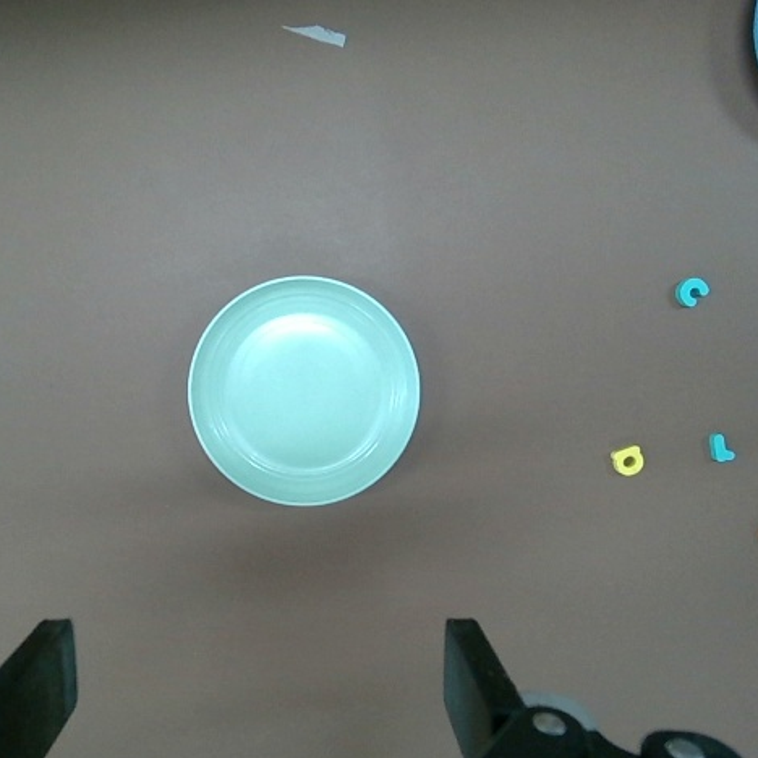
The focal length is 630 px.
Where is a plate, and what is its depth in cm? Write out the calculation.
Position in the image: (305, 371)
Edges: (188, 391), (418, 391)
Apparent size = 418 − 188 = 230 px
Physical size ≈ 19.6 cm
Distance = focal length × physical size / apparent size = 630 × 19.6 / 230 = 53.7 cm
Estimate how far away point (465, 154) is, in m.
0.540
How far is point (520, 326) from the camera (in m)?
0.555
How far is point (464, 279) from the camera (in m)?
0.550
